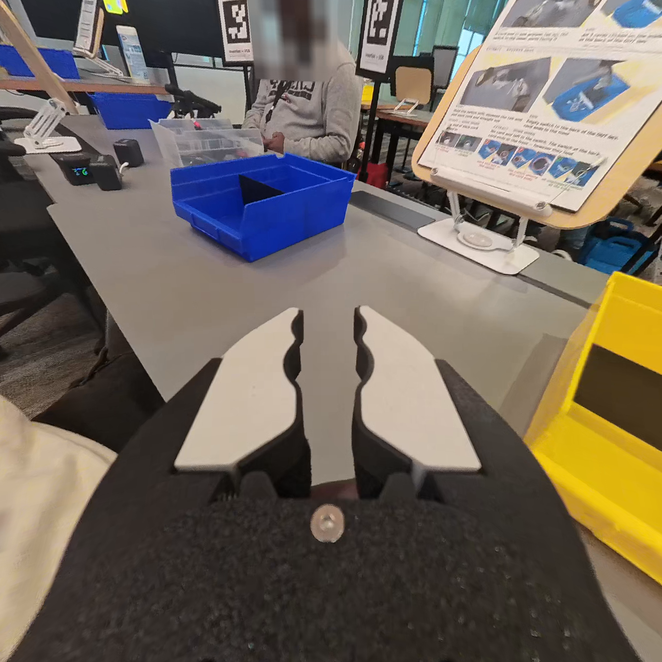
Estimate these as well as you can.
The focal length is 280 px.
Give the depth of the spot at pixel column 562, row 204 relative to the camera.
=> Looking through the camera, the spot at pixel column 562, row 204 is about 16.4 inches away.
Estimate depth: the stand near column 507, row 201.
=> The picture puts the stand near column 507, row 201 at a depth of 17.7 inches.
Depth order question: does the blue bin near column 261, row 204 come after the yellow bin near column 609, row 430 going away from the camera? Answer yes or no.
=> Yes
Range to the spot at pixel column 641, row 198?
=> Measured from the camera, the spot at pixel column 641, row 198 is 131.6 inches away.
